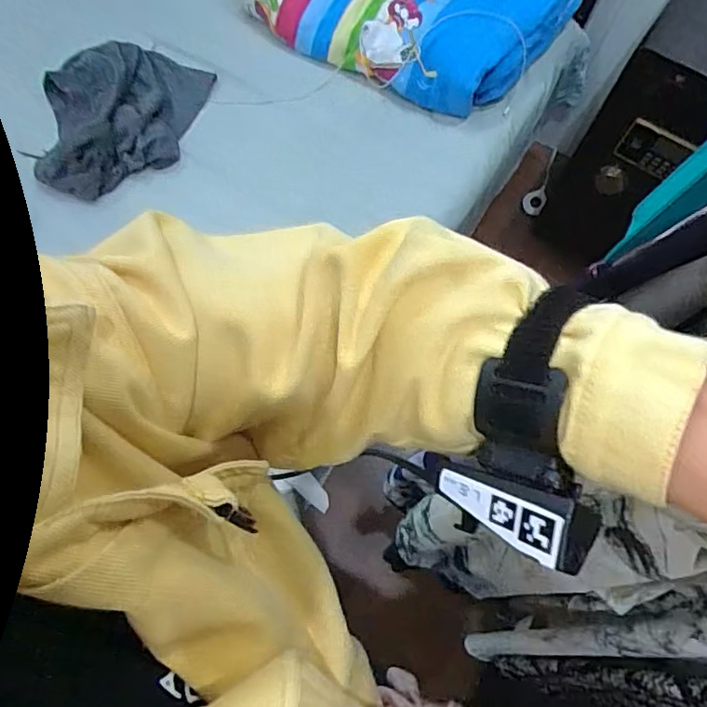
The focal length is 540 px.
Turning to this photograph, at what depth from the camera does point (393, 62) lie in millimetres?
1360

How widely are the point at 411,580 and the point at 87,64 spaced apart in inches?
62.57

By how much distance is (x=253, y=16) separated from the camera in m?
1.503

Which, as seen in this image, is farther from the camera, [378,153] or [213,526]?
[378,153]

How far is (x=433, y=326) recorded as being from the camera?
24.3cm

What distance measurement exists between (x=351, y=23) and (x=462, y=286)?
1329mm

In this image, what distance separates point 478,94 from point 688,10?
1.595 ft

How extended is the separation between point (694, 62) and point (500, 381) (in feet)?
4.568

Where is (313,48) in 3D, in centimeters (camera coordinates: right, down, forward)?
(-10.5, -80.6, 143.5)

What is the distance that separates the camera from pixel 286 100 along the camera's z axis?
1442mm

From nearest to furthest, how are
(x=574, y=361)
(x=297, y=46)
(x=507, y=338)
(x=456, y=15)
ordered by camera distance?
(x=574, y=361) < (x=507, y=338) < (x=456, y=15) < (x=297, y=46)

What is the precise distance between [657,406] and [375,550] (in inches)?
55.95

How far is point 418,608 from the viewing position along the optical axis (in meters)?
1.481

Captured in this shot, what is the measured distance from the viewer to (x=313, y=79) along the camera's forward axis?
1.441m

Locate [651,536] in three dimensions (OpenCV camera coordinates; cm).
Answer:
(16.7, 10.2, 30.3)

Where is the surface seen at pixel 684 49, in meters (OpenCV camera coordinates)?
(0.755, -0.694, 1.238)

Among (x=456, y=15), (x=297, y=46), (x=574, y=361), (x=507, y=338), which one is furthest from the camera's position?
(x=297, y=46)

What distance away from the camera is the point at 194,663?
0.788 ft

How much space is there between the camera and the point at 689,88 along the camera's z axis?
1.234m

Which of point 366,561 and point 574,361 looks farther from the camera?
point 366,561

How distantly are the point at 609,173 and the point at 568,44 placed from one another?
1.504 ft

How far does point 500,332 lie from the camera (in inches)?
9.28

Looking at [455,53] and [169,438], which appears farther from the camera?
[455,53]
